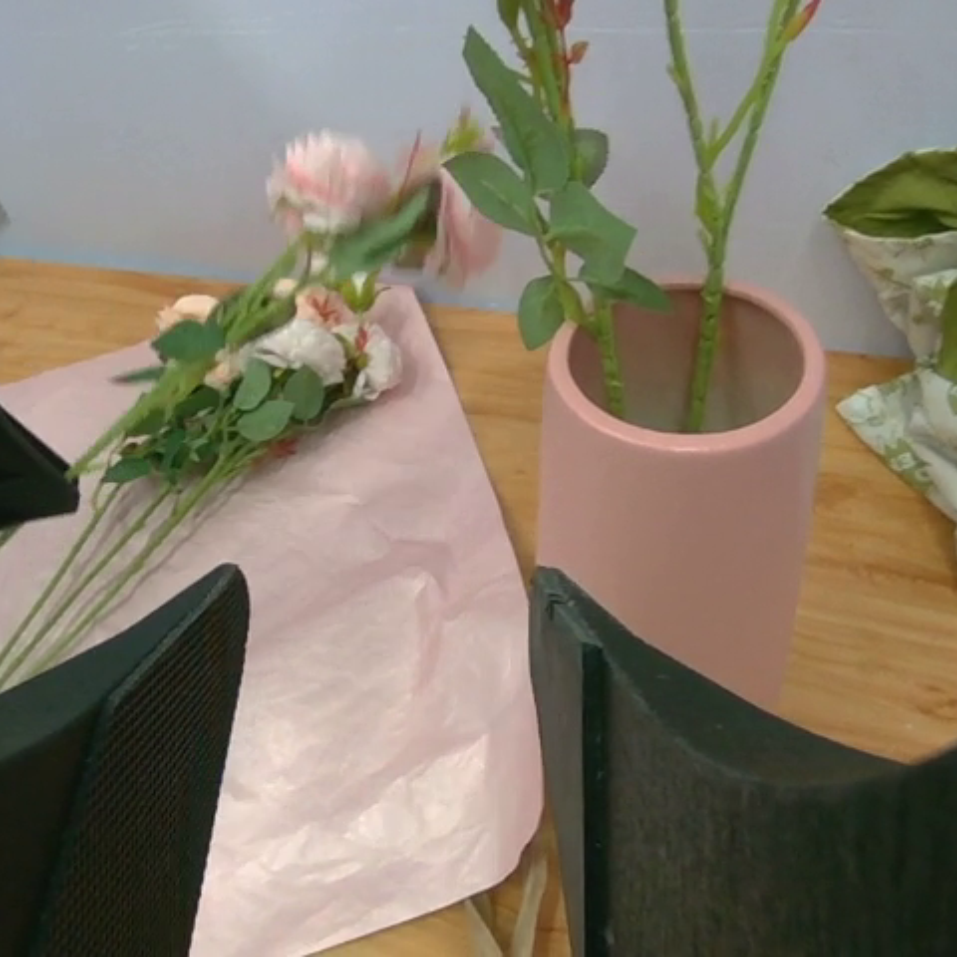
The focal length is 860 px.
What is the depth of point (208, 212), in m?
0.784
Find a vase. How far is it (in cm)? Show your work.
Pixel: (674, 509)
Opposite edges: (541, 471), (812, 503)
Span in the image = sqrt((812 - 541)^2 + (503 - 471)^2) = 273 px
Actual span ≈ 9.0 cm
Distance = focal length * actual span / span in the image = 860 * 9.0 / 273 = 28.4 cm
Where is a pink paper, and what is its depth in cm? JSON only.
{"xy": [379, 802], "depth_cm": 46.7}
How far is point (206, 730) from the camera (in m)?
0.120
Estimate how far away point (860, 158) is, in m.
0.539
